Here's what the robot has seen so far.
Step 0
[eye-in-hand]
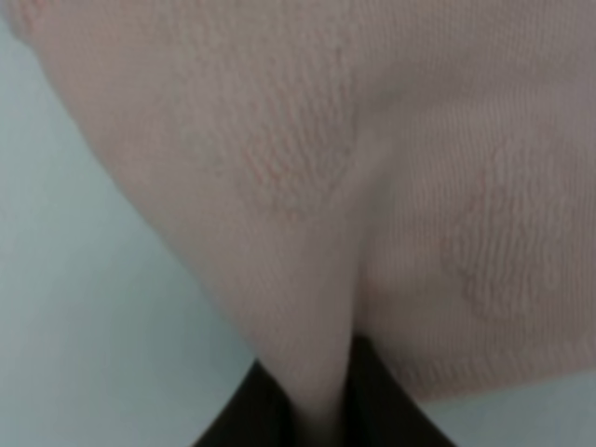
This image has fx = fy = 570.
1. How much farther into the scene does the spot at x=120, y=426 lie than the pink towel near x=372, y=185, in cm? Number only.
2.4
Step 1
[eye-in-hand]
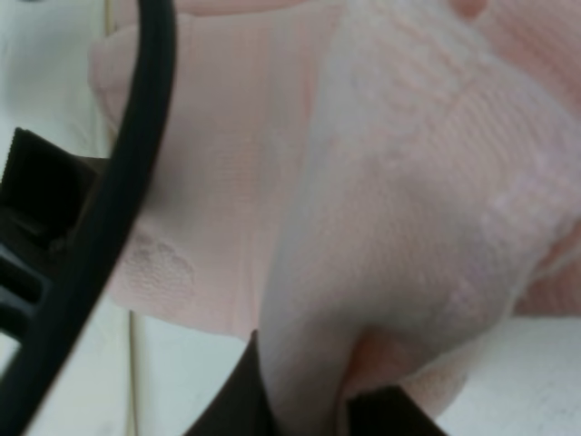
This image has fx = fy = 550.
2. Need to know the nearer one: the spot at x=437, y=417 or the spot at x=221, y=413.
spot at x=221, y=413
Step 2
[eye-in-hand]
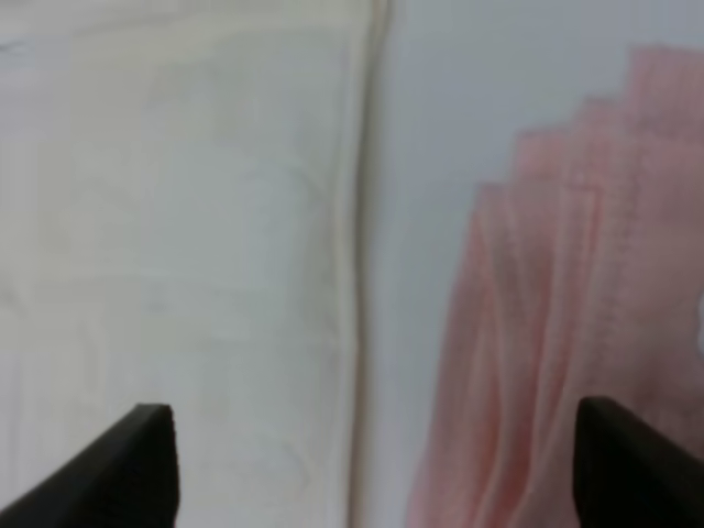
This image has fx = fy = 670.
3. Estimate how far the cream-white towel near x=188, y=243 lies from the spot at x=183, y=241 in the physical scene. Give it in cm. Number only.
0.3
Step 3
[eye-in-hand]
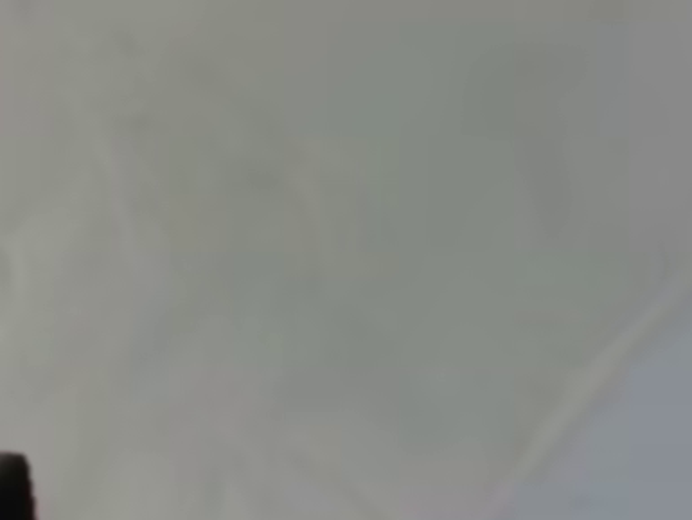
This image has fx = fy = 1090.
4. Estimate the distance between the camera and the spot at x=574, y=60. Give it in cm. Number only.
21.4
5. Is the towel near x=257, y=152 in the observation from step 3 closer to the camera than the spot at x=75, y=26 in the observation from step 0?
no
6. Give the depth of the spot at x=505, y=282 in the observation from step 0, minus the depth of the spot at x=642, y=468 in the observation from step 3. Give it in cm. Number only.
-13.0
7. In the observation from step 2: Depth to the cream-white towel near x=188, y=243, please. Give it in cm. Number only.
24.6
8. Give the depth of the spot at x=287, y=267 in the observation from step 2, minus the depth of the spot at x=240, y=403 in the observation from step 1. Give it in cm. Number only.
13.8
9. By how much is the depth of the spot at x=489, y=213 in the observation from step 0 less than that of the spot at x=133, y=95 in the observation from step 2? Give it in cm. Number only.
14.8
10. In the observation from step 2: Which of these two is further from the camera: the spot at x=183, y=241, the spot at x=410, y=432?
spot at x=183, y=241
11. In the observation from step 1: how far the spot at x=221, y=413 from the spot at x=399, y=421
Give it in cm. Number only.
2.7
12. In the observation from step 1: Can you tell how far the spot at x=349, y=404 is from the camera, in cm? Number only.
8.9
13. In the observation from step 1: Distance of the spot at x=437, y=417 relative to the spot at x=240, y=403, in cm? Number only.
11.7
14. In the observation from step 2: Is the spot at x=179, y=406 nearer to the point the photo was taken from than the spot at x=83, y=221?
yes
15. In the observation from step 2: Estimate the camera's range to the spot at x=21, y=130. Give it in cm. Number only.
28.7
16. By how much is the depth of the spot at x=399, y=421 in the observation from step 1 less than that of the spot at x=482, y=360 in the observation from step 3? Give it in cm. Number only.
15.4
